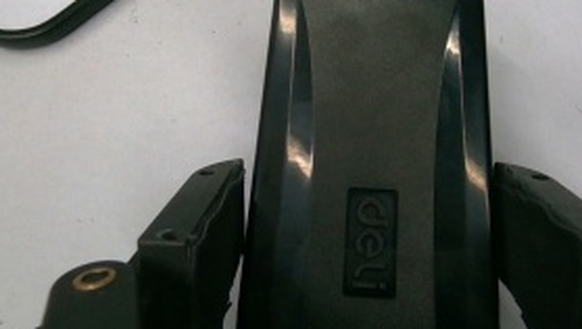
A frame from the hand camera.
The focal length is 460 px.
Operator: How far is the surface at <11, 76> to the surface at <49, 140> (centimetres)? Just the number.
Robot: 2.5
Operator: Please tell me the depth of the surface at <90, 88> as seen from the camera. In centimetres, please. Just the number.
Robot: 13.3
Operator: Say how far the surface at <188, 275> is from the surface at <159, 257>. In centimetres, please. Just the number.
Robot: 0.5
Operator: Which lies at a shorter distance from the camera: the surface at <159, 257> or the surface at <188, 144>?
Robot: surface at <159, 257>
